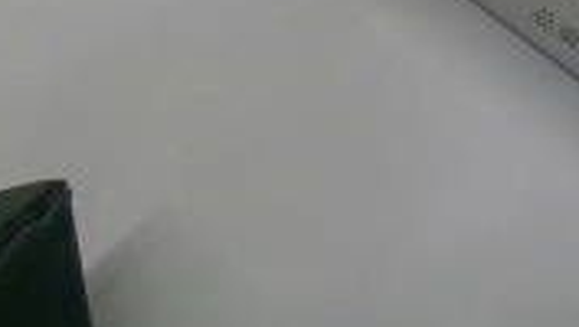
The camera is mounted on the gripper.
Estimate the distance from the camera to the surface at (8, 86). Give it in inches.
4.7 inches.
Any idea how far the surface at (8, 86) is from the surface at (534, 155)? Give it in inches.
3.3 inches.
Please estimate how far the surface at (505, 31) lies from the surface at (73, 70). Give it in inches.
2.7 inches.
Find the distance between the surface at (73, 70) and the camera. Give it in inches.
4.7 inches.
